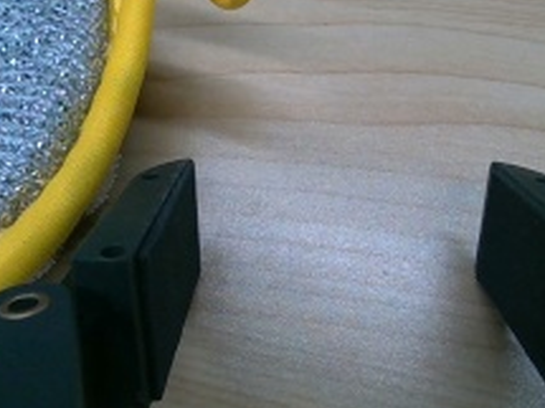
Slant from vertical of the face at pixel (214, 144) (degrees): 90
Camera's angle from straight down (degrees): 26
